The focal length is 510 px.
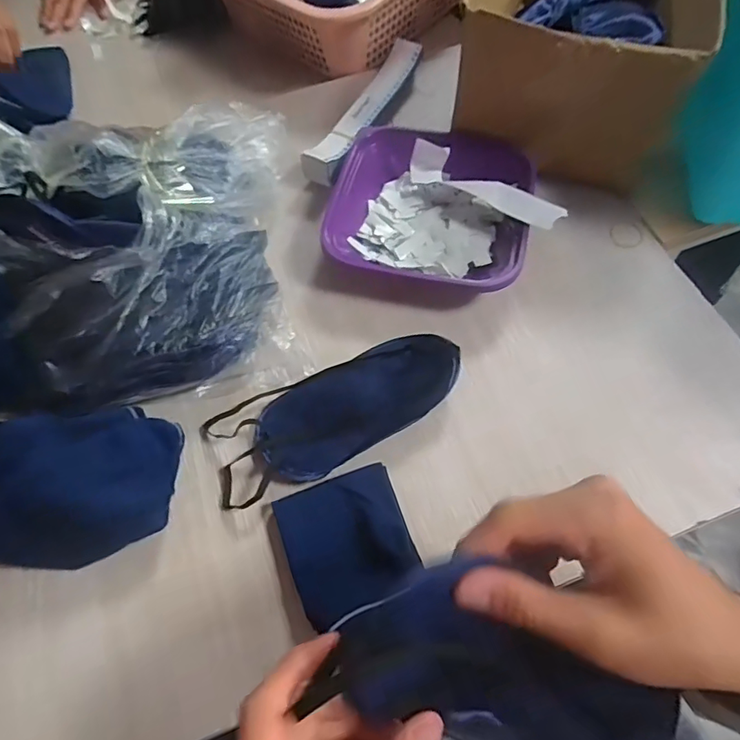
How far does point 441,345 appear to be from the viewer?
1.393ft

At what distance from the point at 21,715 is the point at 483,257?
1.630 feet

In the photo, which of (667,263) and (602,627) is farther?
(667,263)

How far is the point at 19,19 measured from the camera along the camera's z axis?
75.0cm

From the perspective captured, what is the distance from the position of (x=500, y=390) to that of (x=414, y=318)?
99 mm

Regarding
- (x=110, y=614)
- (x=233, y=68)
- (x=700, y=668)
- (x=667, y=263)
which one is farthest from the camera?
(x=233, y=68)

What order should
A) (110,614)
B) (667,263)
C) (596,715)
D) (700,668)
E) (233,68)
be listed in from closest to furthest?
(700,668) < (596,715) < (110,614) < (667,263) < (233,68)

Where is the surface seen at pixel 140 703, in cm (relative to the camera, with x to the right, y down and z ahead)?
(-15.1, 21.9, 33.4)

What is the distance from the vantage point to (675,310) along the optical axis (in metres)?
0.461

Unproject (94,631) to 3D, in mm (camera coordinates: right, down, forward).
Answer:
(-195, 185, 360)

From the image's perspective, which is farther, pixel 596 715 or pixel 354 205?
pixel 354 205

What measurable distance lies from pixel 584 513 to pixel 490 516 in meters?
0.039

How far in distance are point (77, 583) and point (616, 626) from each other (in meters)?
0.363

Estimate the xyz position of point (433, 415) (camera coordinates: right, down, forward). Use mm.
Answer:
(52, 38, 419)

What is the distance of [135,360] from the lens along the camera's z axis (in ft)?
1.300

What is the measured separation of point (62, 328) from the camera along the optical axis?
1.290 feet

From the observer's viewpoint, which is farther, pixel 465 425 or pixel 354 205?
pixel 354 205

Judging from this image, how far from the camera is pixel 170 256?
1.363 feet

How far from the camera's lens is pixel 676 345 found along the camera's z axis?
44.5 cm

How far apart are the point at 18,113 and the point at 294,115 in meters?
0.322

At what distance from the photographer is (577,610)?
0.208 m

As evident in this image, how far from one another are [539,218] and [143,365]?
359 millimetres

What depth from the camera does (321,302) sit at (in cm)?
47.7
